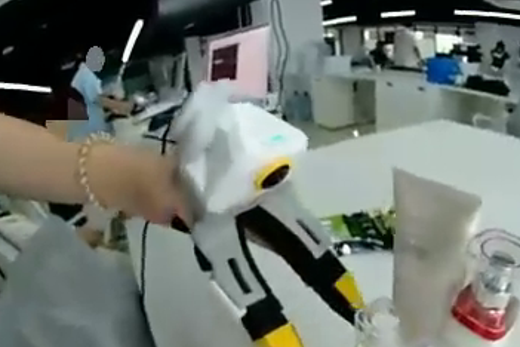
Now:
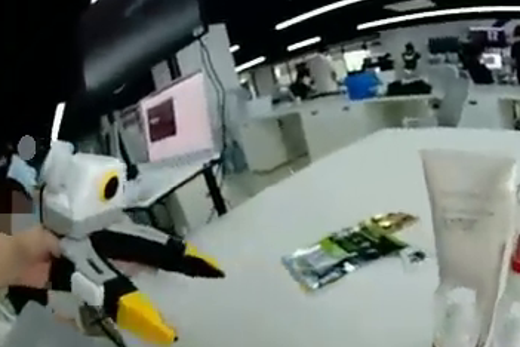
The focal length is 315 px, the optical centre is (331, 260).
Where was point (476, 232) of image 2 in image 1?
[427, 264]
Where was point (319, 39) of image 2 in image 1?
[414, 13]
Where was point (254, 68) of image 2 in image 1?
[342, 26]
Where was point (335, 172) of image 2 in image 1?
[379, 151]
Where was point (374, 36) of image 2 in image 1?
[468, 24]
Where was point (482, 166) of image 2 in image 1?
[448, 201]
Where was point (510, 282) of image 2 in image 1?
[443, 325]
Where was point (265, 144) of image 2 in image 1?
[334, 103]
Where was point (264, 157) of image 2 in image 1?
[330, 115]
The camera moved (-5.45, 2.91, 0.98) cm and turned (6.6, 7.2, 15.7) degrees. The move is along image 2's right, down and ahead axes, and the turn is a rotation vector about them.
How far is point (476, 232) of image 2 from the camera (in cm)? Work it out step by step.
In image 1: (427, 264)
Lens distortion: too large to triangulate
Depth ≈ 18.7 cm
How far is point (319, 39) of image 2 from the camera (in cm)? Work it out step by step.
In image 1: (414, 13)
Lens distortion: too large to triangulate
Depth ≈ 462.0 cm
